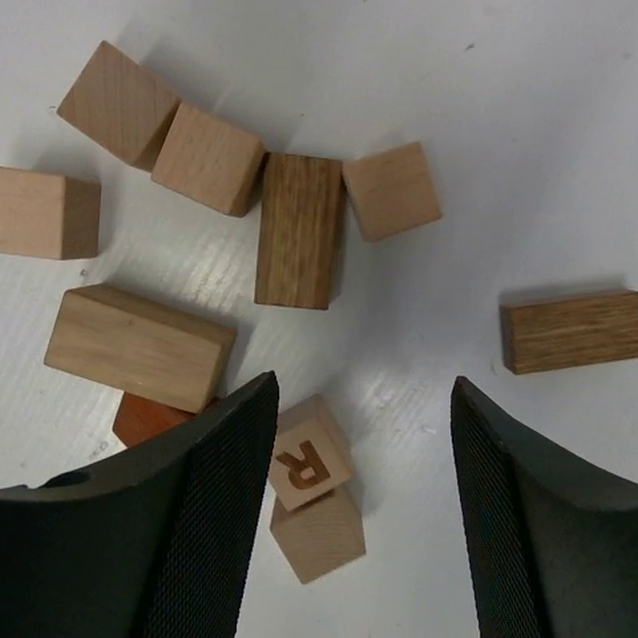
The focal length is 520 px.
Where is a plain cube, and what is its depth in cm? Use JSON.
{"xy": [31, 213], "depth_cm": 18.0}
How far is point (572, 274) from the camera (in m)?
0.233
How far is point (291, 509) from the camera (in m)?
0.207
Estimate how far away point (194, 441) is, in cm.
9.4
